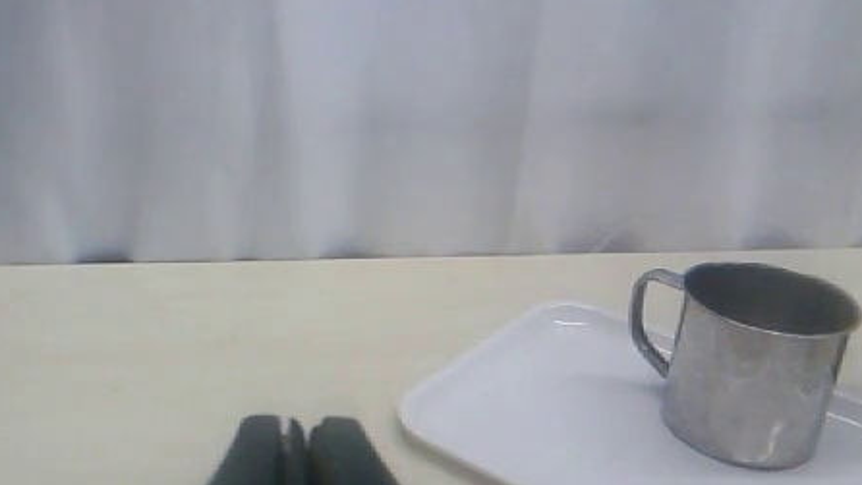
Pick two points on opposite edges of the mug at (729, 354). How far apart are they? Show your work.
Real size ≈ 10.6 cm
Edges: (698, 448), (760, 265)
Apparent size = √((760 − 698)² + (448 − 265)²) = 193 px
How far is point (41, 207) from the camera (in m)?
0.695
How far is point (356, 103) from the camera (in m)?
0.669
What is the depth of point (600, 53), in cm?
66.2
